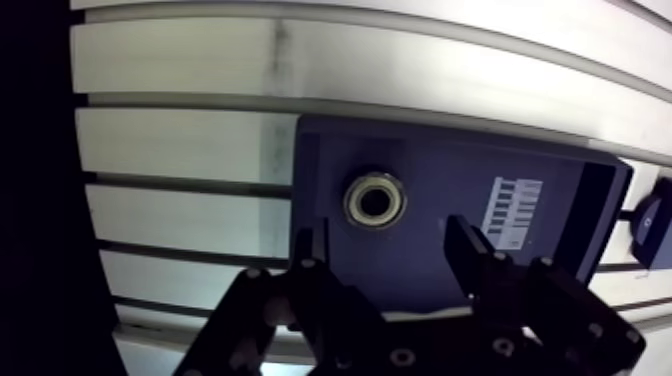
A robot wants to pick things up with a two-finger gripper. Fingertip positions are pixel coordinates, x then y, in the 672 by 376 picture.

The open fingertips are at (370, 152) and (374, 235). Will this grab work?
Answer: Yes

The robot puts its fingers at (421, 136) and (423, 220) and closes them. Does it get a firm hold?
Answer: No

